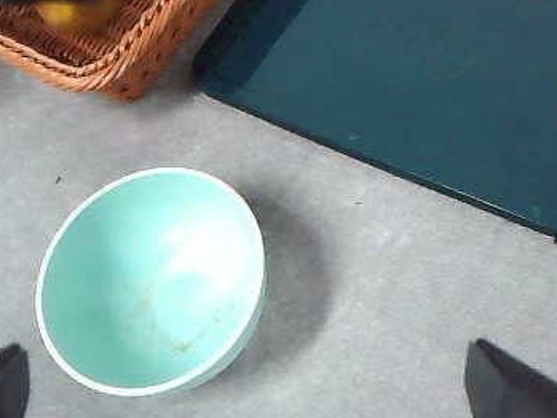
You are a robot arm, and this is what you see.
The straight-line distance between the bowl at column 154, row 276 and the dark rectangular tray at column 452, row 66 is 21.5 centimeters.
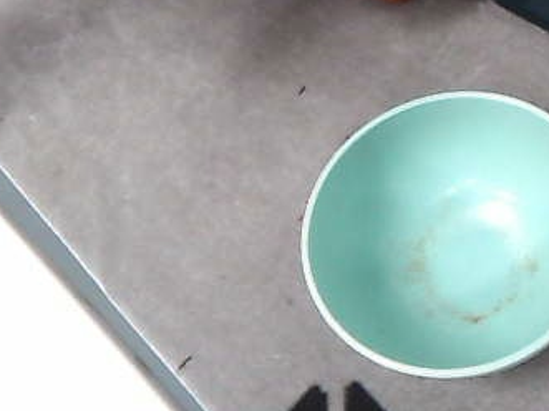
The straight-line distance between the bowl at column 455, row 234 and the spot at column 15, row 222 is 26.5 centimeters.
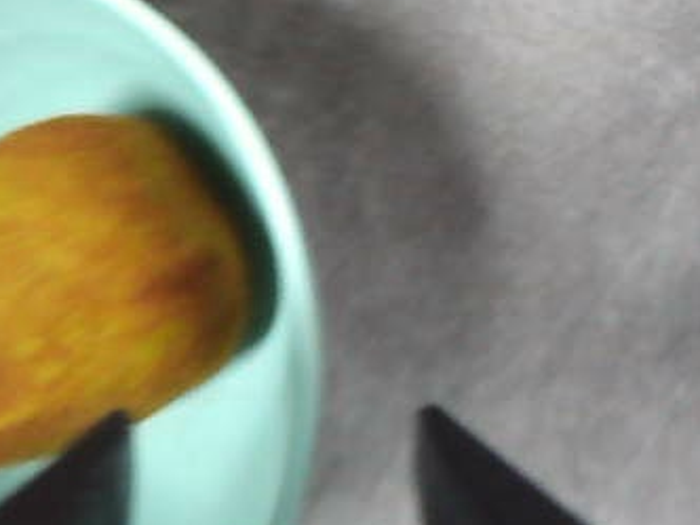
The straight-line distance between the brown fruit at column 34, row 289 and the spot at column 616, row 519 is 10.3 centimeters.
